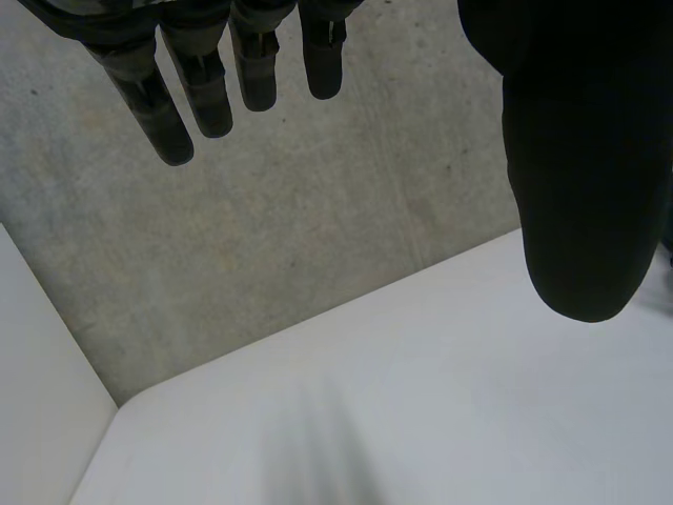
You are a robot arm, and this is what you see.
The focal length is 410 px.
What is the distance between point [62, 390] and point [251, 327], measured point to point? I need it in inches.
It's about 11.0 inches.

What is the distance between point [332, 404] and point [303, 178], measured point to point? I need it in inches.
It's about 13.8 inches.

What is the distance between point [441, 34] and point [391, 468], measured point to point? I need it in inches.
It's about 24.6 inches.

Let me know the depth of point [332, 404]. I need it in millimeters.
I'd estimate 491 millimeters.

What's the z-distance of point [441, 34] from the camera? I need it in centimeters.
I'd say 65.2 centimeters.

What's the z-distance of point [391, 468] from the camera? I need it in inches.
About 14.6 inches from the camera.

